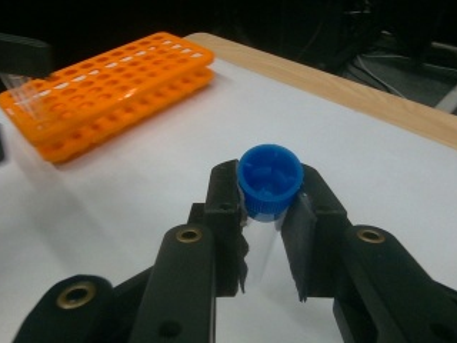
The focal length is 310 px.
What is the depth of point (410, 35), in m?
1.514
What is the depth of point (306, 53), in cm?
151.8
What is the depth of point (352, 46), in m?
1.689
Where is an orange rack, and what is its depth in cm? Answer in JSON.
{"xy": [76, 107], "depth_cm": 33.1}
